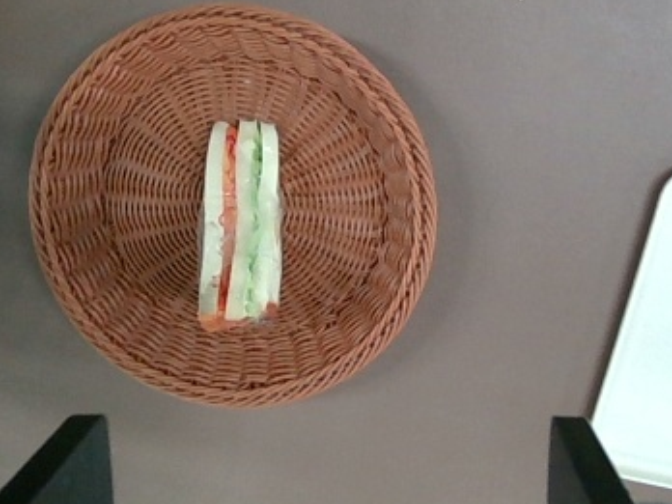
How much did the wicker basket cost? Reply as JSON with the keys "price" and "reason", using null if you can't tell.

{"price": null, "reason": "The photo doesn't show what the basket cost."}

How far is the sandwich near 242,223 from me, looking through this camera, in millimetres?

510 mm.

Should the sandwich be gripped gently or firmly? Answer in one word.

Gently

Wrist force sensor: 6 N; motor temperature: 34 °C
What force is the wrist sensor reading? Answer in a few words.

It reads 6 N.

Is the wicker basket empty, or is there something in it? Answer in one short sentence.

The basket has something in it.

